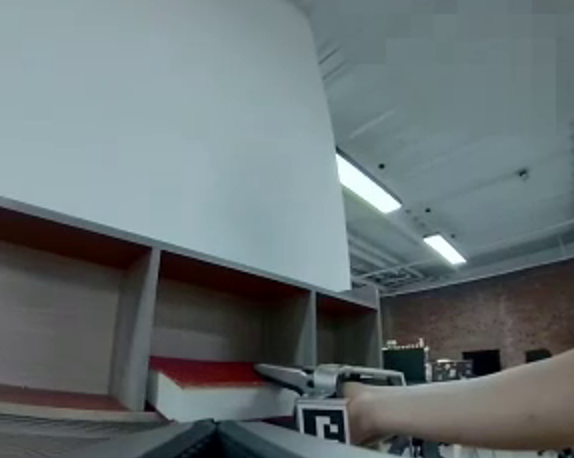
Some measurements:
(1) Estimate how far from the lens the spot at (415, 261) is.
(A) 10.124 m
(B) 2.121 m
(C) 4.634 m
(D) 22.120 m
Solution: (C)
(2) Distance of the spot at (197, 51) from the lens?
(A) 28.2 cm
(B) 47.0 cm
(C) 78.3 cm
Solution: (C)
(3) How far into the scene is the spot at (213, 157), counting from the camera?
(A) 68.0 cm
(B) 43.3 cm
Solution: (A)
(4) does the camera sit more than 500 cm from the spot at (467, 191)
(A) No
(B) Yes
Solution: (A)
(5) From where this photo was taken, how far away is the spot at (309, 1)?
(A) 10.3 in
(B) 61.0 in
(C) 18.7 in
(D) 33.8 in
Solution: (B)
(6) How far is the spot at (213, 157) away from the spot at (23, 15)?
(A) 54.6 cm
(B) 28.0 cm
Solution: (A)
